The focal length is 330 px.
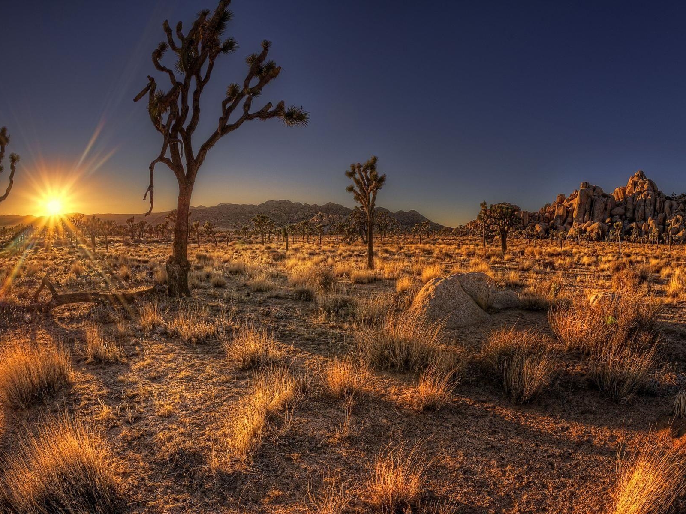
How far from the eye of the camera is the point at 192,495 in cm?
283

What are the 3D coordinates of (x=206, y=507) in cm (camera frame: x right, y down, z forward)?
(-113, 206, 270)

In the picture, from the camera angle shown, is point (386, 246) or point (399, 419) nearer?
point (399, 419)

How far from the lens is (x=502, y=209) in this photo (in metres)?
34.1

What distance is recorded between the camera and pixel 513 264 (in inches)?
909

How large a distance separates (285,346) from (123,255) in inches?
1129

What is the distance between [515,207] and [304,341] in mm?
34188

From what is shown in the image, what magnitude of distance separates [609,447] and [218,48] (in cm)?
1244

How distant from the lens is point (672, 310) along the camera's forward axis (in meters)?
9.05

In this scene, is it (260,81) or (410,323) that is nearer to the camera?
(410,323)

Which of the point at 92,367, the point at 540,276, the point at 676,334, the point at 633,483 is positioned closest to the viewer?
the point at 633,483

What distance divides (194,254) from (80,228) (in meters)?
69.0

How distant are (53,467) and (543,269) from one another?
75.3 feet

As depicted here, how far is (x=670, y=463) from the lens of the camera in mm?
3235

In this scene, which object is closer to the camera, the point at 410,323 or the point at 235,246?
the point at 410,323

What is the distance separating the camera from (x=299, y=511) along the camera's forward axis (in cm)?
268

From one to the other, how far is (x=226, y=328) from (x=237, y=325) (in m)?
0.30

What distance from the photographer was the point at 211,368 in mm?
5434

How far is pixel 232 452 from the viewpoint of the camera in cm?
330

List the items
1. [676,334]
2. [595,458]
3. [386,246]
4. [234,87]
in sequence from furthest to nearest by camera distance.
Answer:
1. [386,246]
2. [234,87]
3. [676,334]
4. [595,458]

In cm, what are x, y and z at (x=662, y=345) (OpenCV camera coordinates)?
(534, 149, 579)

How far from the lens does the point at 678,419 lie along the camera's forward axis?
394 cm

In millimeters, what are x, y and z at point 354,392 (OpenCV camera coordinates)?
(149, 1805, 4452)
